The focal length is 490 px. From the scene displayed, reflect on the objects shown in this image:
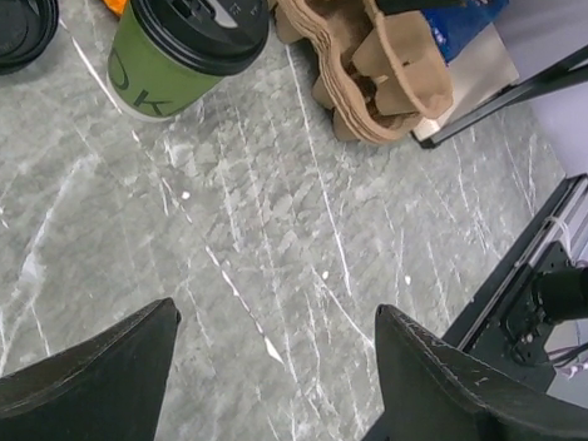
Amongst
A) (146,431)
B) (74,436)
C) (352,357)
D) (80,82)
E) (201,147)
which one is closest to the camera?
(74,436)

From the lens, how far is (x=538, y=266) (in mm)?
637

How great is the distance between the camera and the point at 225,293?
14.89 inches

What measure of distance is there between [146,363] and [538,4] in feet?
2.673

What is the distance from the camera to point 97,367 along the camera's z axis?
0.091 metres

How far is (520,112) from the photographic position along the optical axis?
73.5 centimetres

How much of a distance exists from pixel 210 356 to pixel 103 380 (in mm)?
275

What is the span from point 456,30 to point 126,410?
0.588 meters

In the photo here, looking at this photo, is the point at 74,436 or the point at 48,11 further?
the point at 48,11

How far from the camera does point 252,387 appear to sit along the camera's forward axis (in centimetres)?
36.9

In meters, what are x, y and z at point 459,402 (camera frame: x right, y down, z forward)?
(0.026, 0.028, 0.074)

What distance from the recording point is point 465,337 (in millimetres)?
531

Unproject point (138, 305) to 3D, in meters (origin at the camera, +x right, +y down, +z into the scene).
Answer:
(-0.108, 0.059, 0.338)

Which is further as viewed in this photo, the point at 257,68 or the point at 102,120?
the point at 257,68

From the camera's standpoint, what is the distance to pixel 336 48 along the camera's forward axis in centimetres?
43.9

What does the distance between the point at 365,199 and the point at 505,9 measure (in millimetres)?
478

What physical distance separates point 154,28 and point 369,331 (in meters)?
0.310

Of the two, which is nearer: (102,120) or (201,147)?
(102,120)

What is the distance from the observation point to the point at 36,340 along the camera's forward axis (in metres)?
0.296

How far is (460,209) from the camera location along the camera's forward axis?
1.917 feet

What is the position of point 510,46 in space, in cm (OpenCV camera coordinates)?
(34.1, -27.2, 78.6)

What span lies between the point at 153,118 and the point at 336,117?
0.164 m

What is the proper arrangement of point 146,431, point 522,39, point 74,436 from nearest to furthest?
point 74,436 → point 146,431 → point 522,39
